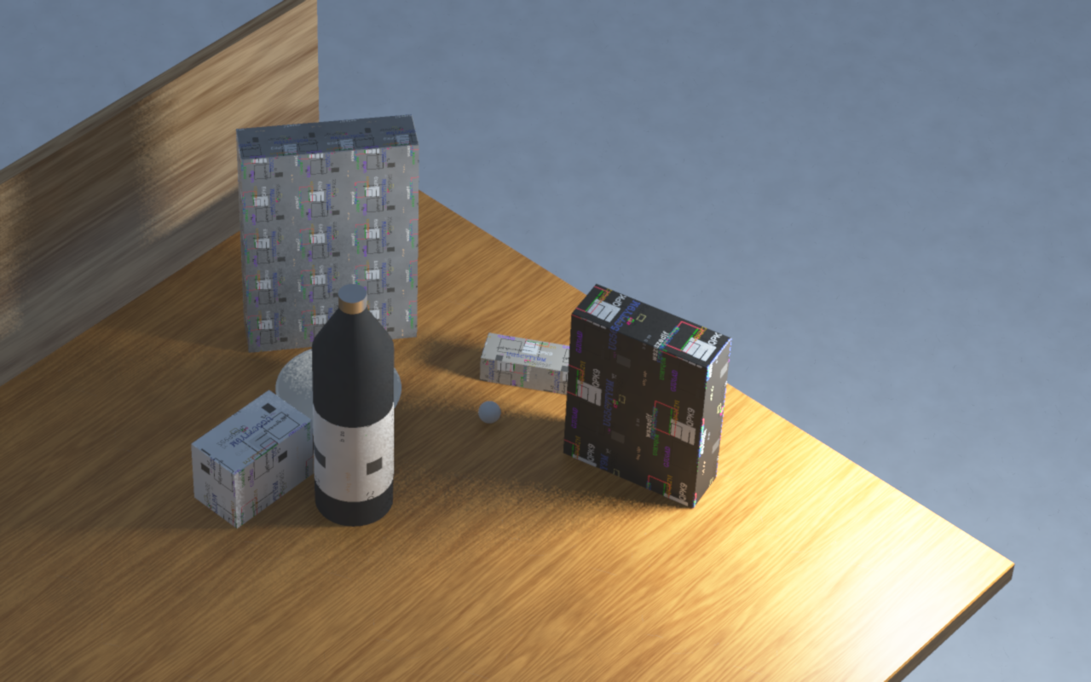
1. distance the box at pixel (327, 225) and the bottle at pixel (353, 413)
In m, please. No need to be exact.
about 0.3 m
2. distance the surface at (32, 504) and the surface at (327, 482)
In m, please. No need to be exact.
about 0.3 m
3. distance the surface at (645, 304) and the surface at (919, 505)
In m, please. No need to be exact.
about 0.4 m
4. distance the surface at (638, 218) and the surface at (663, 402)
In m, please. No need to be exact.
about 1.5 m
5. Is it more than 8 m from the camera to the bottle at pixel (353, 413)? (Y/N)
N
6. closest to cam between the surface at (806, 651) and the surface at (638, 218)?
the surface at (806, 651)
